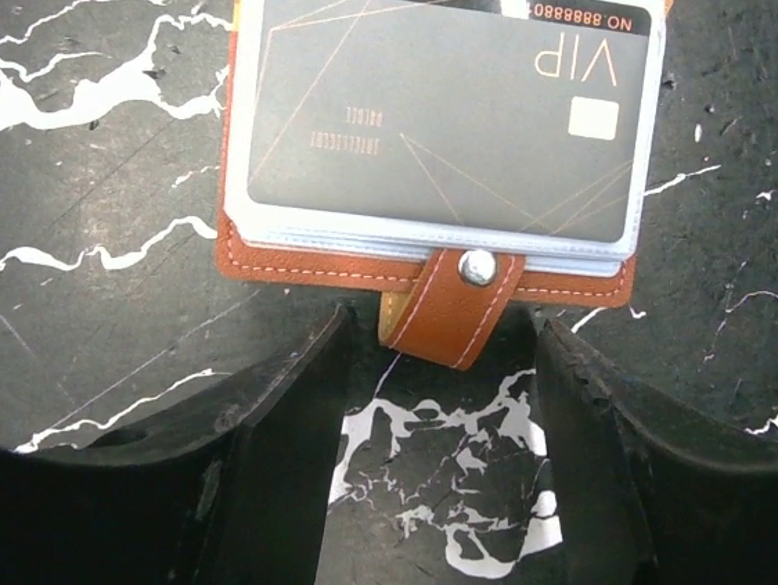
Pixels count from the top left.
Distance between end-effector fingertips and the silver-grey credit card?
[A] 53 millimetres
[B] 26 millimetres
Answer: A
